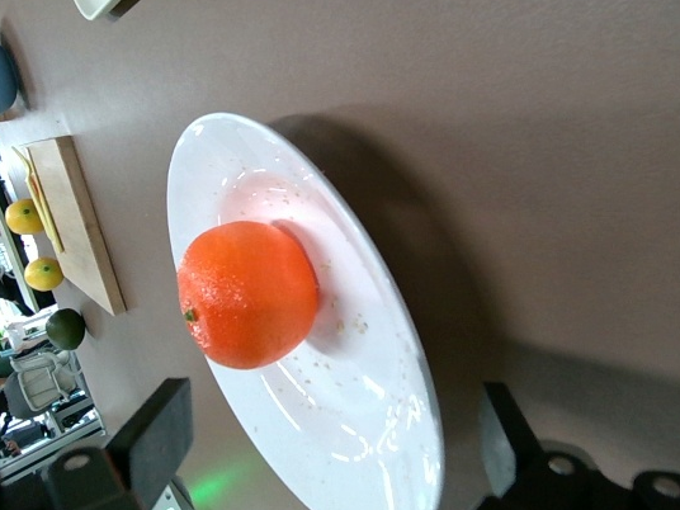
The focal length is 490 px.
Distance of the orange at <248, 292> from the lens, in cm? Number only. 22.5
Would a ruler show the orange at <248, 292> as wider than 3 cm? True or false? True
